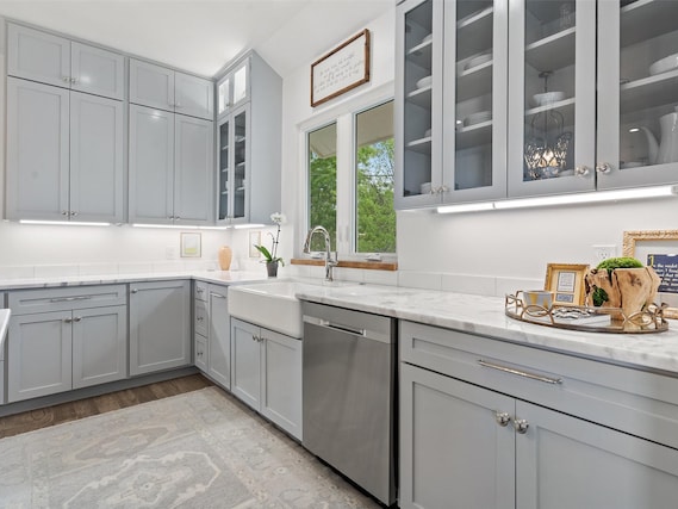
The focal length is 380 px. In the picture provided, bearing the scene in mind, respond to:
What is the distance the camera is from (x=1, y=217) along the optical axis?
2.92m

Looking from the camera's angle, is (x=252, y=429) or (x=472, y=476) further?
(x=252, y=429)

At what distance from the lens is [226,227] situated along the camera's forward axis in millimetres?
3649

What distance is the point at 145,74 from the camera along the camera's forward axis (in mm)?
3319

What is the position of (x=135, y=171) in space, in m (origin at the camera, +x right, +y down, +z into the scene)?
(-1.81, -0.74, 3.29)

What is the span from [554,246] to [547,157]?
0.44 metres

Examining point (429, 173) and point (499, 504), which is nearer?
point (499, 504)

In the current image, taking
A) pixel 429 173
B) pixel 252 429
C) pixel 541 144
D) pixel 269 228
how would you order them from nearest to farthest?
pixel 541 144 → pixel 429 173 → pixel 252 429 → pixel 269 228

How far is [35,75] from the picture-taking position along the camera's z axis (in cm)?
281

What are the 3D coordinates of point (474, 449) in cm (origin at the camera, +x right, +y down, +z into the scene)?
(45, 65, 127)

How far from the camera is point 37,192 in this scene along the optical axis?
9.33ft

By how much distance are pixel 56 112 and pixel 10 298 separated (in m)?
1.47

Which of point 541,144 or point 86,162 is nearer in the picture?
point 541,144

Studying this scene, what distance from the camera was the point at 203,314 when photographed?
10.3ft

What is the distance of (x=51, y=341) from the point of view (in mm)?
2653

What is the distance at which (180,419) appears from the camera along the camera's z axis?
8.03 feet

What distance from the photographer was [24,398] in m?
2.54

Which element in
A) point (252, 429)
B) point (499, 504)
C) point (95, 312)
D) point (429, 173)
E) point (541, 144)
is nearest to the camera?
point (499, 504)

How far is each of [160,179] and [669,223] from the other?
11.7ft

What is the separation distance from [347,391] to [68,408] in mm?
2248

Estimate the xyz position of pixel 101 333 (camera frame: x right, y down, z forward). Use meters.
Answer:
(-1.83, 0.61, 2.86)

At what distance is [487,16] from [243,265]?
2.98 m

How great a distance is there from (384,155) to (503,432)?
1.88 m
